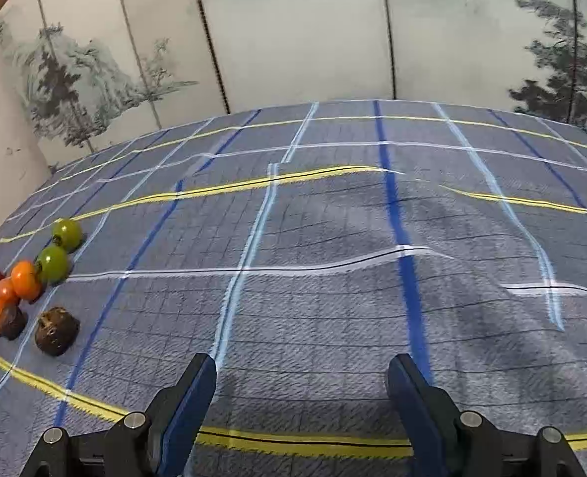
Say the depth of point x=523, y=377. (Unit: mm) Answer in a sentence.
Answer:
The range from the camera to point x=523, y=377 is 98mm.
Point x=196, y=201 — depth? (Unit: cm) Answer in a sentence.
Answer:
Point x=196, y=201 has a depth from the camera of 29cm.
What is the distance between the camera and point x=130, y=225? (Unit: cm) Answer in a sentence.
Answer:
In this image, the depth of point x=130, y=225 is roughly 29cm.
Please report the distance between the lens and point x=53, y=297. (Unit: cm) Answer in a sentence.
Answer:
Relative to the camera, point x=53, y=297 sits at a depth of 22cm.
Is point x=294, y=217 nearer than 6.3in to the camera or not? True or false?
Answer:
False
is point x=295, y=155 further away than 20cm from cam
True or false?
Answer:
True
